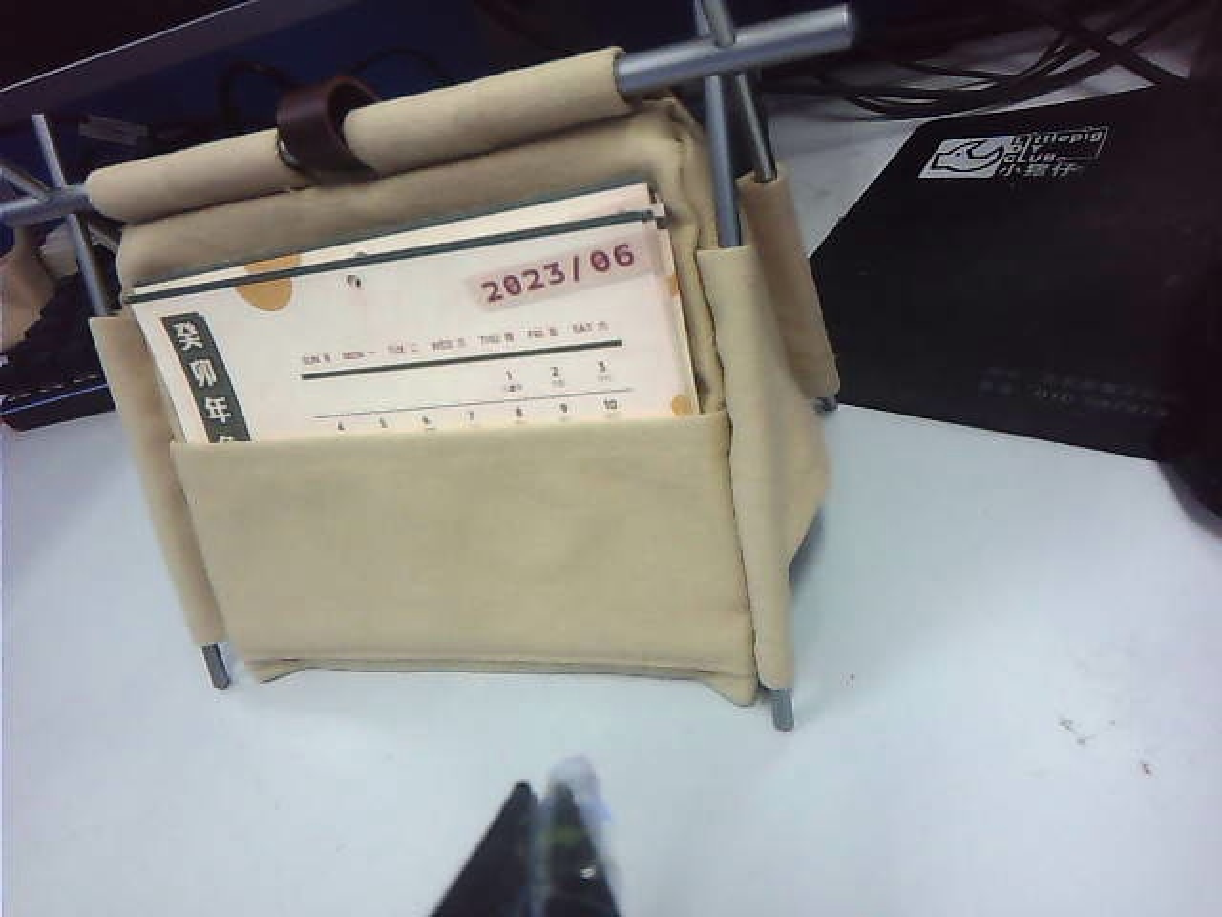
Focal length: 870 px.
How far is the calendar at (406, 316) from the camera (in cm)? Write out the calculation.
True size ≈ 5.2 cm
Edge pixels: (392, 232), (427, 431)
Apparent size = √((427 − 392)² + (431 − 232)²) = 202 px
Depth = focal length × true size ÷ apparent size = 870 × 5.2 ÷ 202 = 22.4 cm
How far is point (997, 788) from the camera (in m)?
0.20
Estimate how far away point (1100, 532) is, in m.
0.24
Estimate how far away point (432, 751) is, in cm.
24.8
